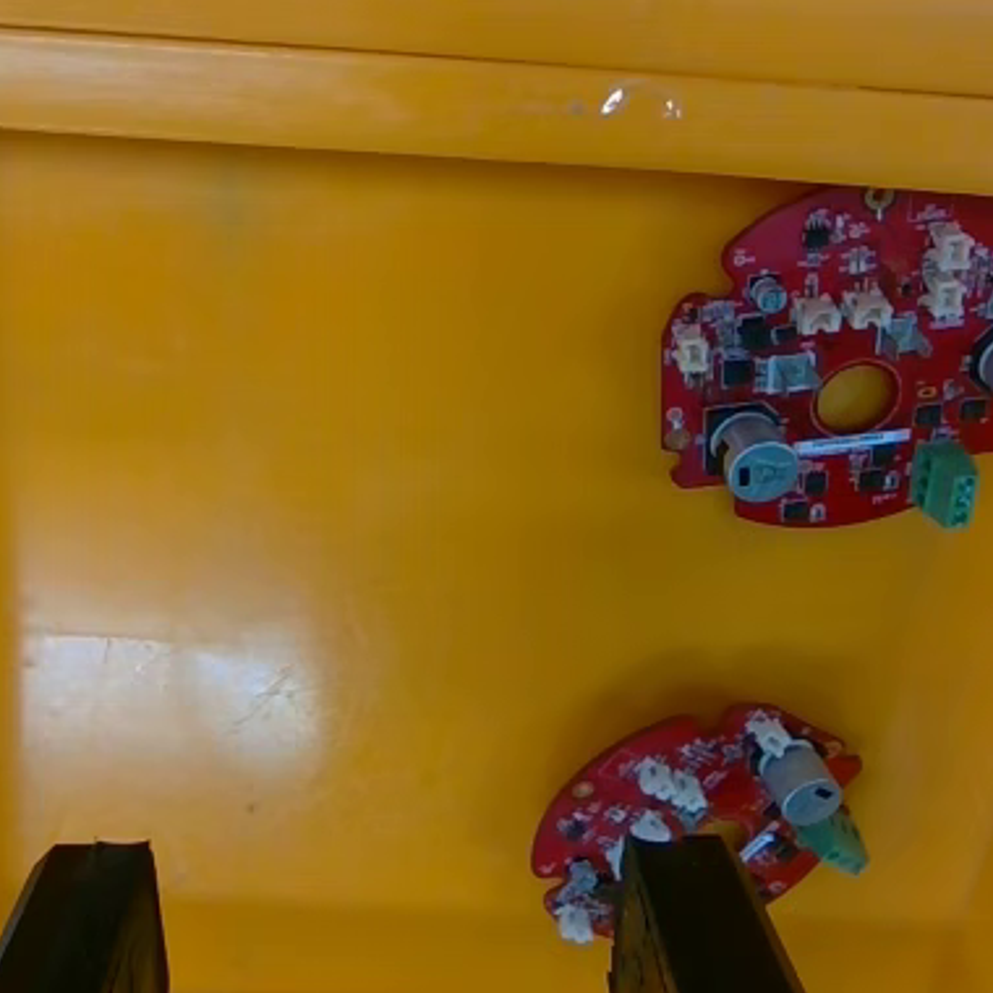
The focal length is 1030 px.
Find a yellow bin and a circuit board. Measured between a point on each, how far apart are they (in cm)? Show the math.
Yellow bin: pixel (231, 304), depth ~ 23.7 cm
Circuit board: pixel (910, 288), depth ~ 22.3 cm
Gap in the image plane ~ 15.0 cm
Depth gap = 23.7 - 22.3 = 1.4 cm
Total distance = sqrt(gap in the image plane**2 + depth gap**2) = sqrt(15.0**2 + 1.4**2) = 15.1 cm
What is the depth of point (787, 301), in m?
0.224
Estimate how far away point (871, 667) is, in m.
0.275
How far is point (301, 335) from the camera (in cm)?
23.9
